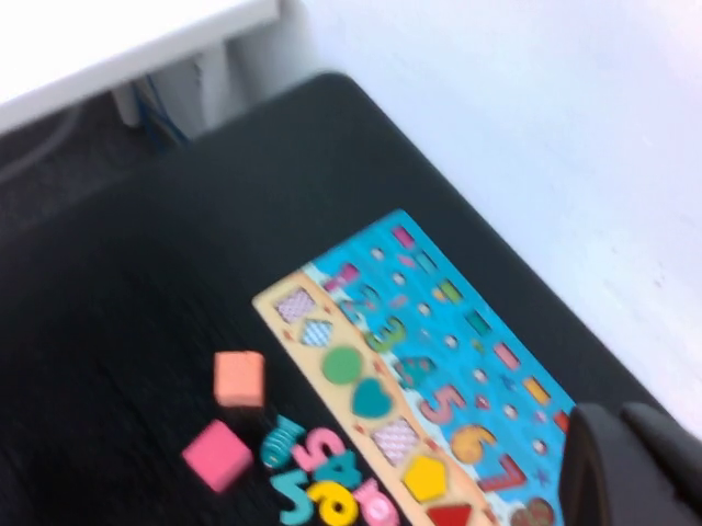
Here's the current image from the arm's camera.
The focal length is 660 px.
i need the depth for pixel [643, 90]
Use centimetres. About 46.1 cm.
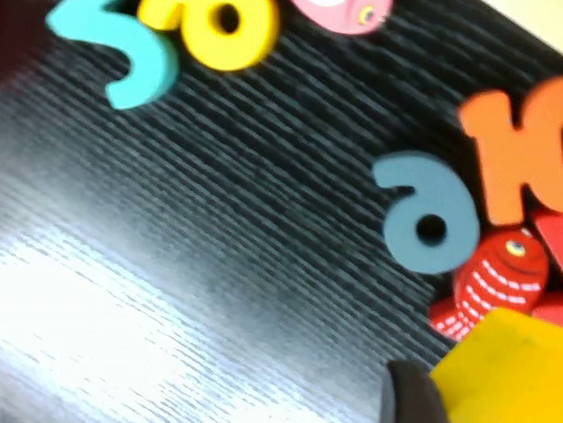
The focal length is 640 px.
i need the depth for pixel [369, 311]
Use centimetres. About 22.1 cm.
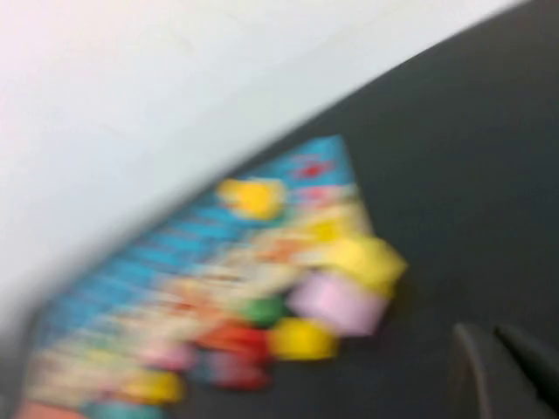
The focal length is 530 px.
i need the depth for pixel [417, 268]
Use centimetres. About 40.5 cm.
